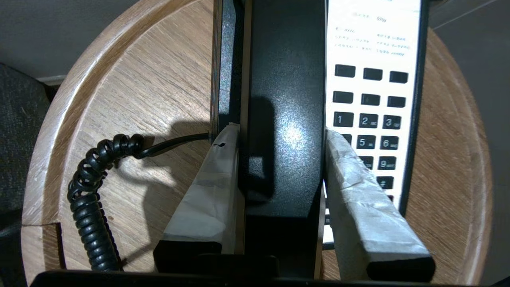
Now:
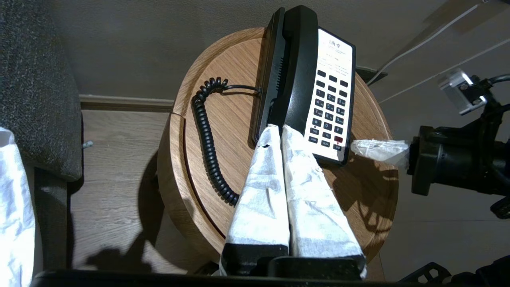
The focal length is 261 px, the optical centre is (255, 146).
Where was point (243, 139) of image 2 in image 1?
hidden
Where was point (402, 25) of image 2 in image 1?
out of view
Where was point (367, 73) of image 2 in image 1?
out of view
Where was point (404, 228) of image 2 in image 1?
hidden
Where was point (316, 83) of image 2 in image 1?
[332, 98]
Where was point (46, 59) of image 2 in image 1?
out of view
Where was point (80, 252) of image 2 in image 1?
hidden
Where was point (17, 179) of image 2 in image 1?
out of view
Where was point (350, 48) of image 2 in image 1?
out of view
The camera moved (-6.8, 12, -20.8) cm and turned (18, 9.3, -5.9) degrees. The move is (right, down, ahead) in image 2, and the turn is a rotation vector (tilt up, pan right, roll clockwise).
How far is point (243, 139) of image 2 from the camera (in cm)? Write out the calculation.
In image 1: hidden, so can't triangulate
Depth by eye: about 35.8 cm
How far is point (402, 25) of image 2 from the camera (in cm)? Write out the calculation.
In image 1: out of view, so can't triangulate
Depth by eye: about 63.1 cm
